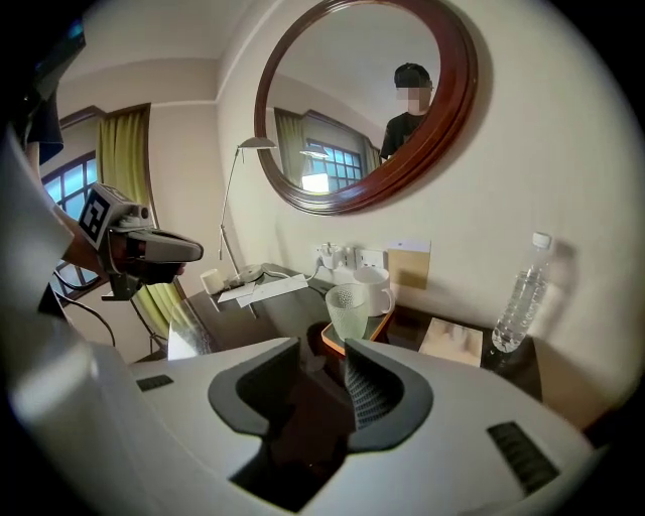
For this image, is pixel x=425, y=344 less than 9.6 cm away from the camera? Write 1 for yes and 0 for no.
0
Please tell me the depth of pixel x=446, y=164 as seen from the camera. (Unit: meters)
0.212 m
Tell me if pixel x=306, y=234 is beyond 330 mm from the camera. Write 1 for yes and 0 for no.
1
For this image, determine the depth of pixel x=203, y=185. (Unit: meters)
0.955 m
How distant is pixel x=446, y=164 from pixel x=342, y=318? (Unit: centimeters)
35.0 cm
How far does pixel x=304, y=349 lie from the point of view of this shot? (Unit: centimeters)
29.6 cm
